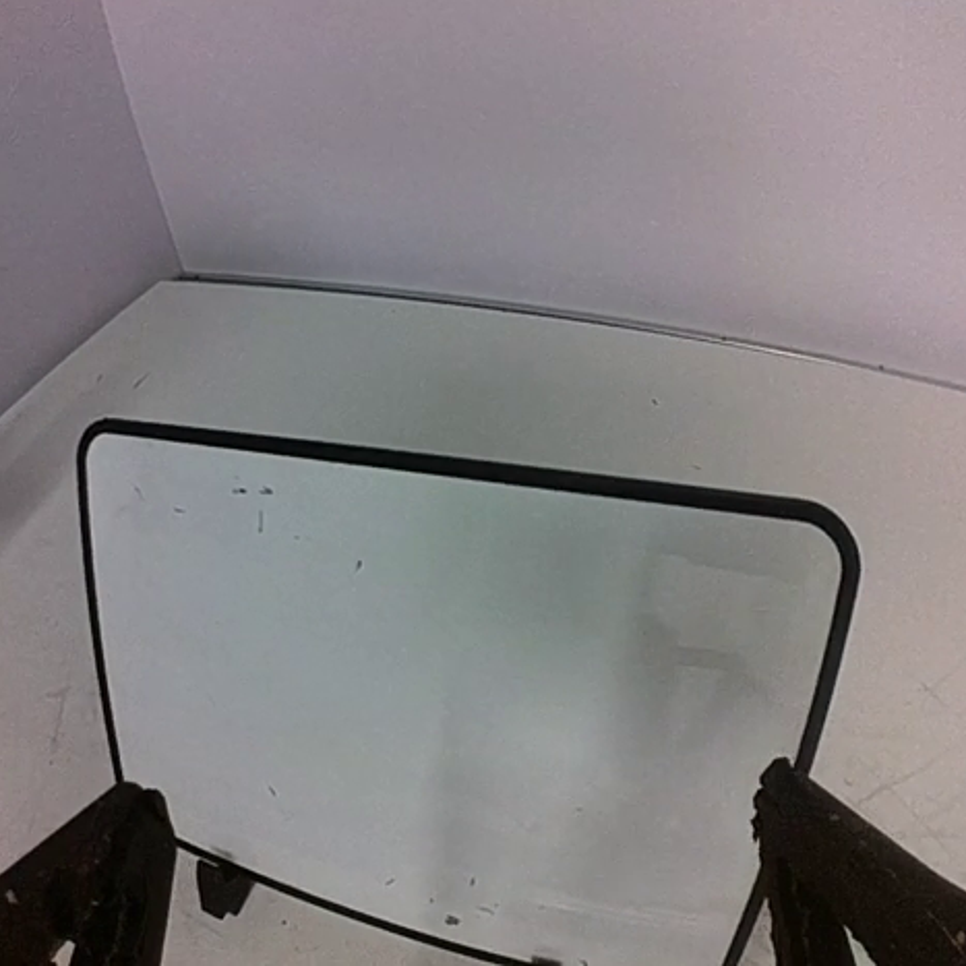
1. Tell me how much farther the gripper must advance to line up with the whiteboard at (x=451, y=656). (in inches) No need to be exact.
5 inches
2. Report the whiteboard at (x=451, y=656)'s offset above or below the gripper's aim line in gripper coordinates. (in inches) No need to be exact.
3 inches down
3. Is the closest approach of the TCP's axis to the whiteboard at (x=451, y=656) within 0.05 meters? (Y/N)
N
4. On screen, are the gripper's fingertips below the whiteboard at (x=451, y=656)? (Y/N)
Y
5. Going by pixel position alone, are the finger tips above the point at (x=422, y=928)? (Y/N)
Y
